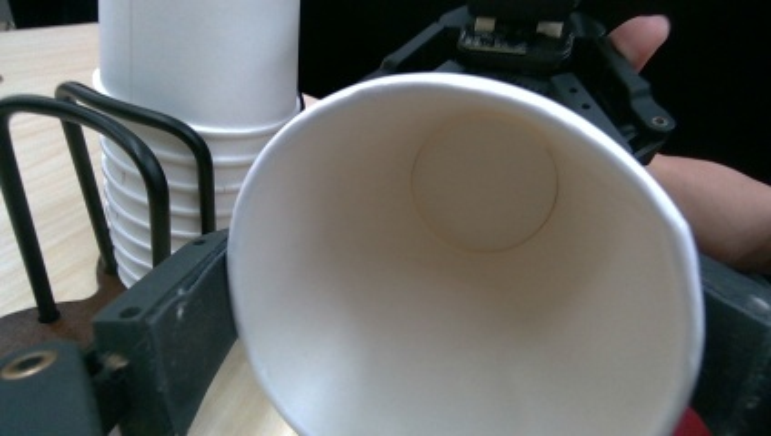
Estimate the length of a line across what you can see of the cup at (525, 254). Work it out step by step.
Real size ≈ 7.3 cm
Opposite edges: (228, 254), (695, 254)
Apparent size = 695 - 228 = 467 px
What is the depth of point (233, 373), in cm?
21.1
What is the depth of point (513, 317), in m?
0.098
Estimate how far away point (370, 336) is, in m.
0.095
